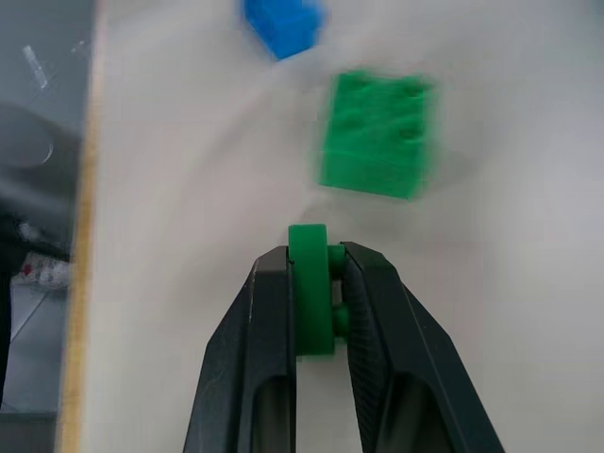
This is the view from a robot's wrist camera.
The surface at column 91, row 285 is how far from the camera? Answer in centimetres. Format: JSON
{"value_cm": 11.6}
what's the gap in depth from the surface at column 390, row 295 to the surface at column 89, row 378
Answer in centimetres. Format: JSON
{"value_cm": 3.2}
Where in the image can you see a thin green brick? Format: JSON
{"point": [310, 288]}
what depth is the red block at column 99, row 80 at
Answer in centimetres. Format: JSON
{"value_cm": null}
